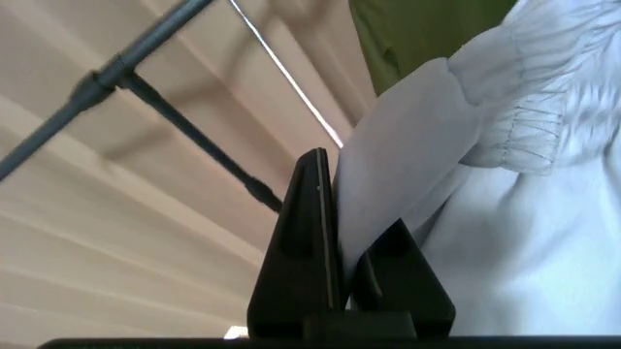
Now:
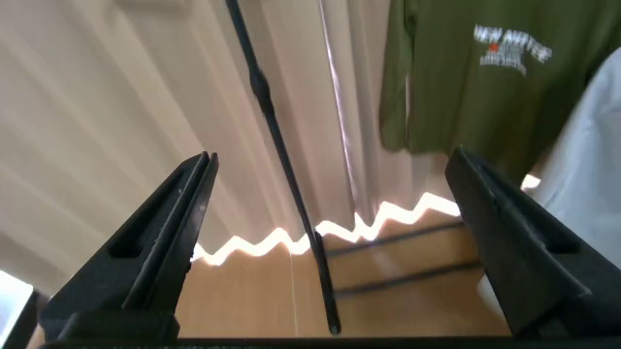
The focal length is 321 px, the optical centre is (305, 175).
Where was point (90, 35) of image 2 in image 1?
[96, 185]
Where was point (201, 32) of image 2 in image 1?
[190, 143]
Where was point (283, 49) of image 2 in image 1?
[272, 126]
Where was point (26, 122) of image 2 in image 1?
[75, 271]
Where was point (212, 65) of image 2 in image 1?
[212, 165]
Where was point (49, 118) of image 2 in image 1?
[91, 261]
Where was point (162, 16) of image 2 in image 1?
[150, 148]
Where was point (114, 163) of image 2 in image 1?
[160, 273]
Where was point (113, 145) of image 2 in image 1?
[154, 261]
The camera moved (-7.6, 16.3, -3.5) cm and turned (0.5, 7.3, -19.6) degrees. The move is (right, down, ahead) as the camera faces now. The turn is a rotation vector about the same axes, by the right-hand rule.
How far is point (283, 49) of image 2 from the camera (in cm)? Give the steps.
Match in image 1: (272, 126)
Lens distortion: small
Corrected for the turn = (272, 126) rotated by (-0.5, -7.3, 19.6) degrees = (249, 113)
Disparity in y = 113 - 49 = 64 px
Pixels from centre = 113 - 175 = -62 px
Depth = (focal length * move down - pixels from centre * move ahead) / disparity = (321 * 16.3 - (-62) * (-3.5)) / 64 = (5232.3 - 217) / 64 = 5015.3 / 64 = 78.4 cm
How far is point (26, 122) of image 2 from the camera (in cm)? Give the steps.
Match in image 1: (75, 271)
Lens distortion: small
Corrected for the turn = (75, 271) rotated by (-0.5, -7.3, 19.6) degrees = (-16, 185)
Disparity in y = 185 - 122 = 63 px
Pixels from centre = 185 - 175 = 10 px
Depth = (focal length * move down - pixels from centre * move ahead) / disparity = (321 * 16.3 - 10 * (-3.5)) / 63 = (5232.3 - (-35)) / 63 = 5267.3 / 63 = 83.6 cm
